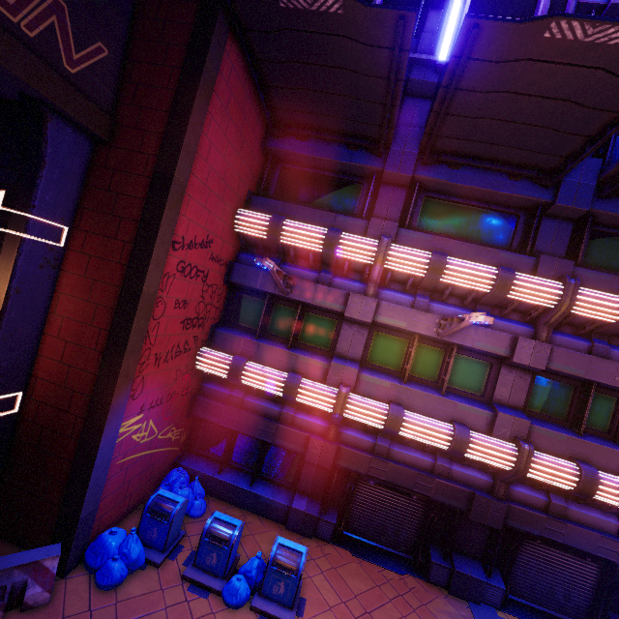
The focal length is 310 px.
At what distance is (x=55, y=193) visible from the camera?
6.52m

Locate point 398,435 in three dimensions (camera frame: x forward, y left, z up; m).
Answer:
(9.86, -2.85, -4.02)

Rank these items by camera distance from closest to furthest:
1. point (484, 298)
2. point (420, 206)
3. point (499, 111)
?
1. point (499, 111)
2. point (484, 298)
3. point (420, 206)

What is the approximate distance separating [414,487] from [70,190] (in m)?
11.9

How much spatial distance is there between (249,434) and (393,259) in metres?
7.21

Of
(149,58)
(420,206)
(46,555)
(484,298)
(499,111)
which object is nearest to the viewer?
(46,555)

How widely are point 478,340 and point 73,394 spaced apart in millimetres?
10574

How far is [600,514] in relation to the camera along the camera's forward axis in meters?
8.84

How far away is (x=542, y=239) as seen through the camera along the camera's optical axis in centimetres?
944

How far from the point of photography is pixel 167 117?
22.4ft

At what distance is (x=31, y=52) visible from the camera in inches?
204

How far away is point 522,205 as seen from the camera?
9.50 metres

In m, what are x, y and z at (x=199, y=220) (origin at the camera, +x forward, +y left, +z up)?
(8.12, 2.88, 2.35)

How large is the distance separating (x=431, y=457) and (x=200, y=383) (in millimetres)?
7941

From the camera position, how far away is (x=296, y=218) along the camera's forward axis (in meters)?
10.2

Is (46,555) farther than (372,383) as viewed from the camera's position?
No

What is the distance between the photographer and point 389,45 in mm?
6531

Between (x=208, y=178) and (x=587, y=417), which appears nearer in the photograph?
(x=208, y=178)

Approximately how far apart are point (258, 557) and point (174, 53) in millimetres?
11760

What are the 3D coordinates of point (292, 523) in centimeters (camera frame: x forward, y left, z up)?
(967, 53, -669)

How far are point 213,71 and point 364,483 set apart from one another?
39.5 ft

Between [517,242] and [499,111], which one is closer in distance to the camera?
[499,111]

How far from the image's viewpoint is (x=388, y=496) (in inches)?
392
